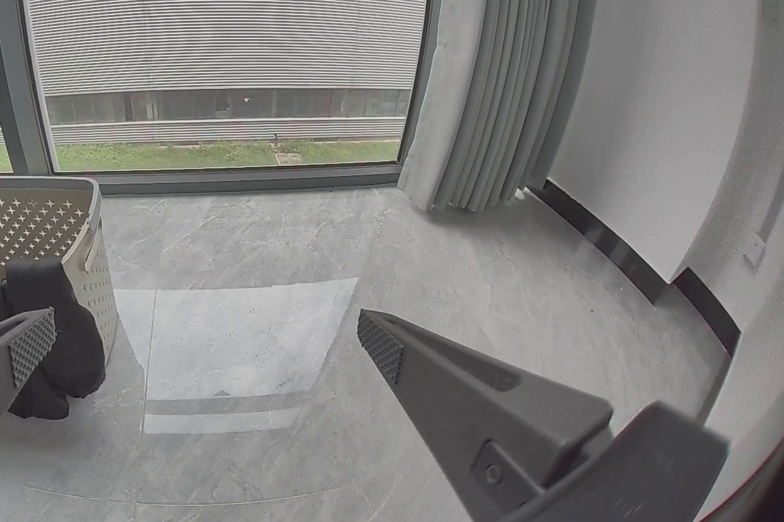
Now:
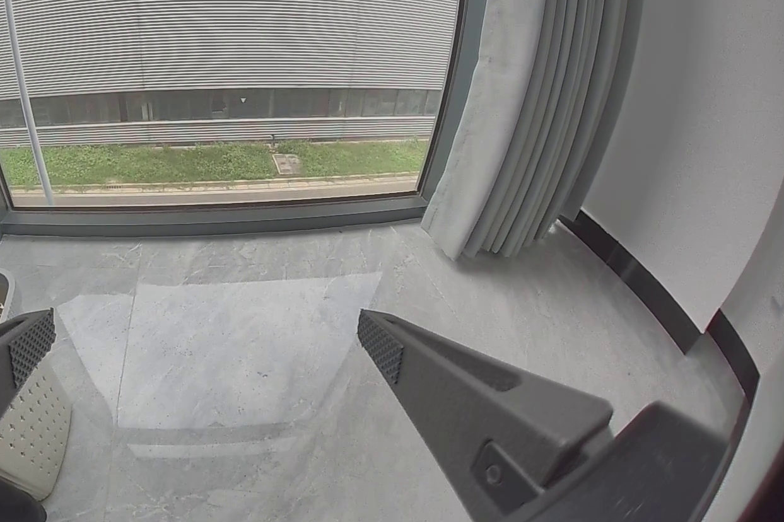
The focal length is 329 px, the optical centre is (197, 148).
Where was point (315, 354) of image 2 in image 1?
[308, 273]
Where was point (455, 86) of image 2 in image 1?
[422, 70]
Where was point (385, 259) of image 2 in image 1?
[367, 211]
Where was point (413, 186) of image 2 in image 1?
[393, 159]
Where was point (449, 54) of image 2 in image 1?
[418, 44]
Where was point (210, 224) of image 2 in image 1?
[221, 182]
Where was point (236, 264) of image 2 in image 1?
[244, 212]
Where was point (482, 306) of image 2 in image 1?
[449, 248]
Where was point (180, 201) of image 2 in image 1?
[196, 165]
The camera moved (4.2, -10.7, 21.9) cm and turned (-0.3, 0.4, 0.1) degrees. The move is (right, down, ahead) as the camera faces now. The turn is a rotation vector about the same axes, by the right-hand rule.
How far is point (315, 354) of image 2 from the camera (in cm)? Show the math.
Match in image 1: (308, 273)
Lens distortion: too large to triangulate
Estimated depth ≈ 60.1 cm
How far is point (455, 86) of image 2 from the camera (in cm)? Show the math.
Match in image 1: (422, 70)
Lens distortion: too large to triangulate
Estimated depth ≈ 83.6 cm
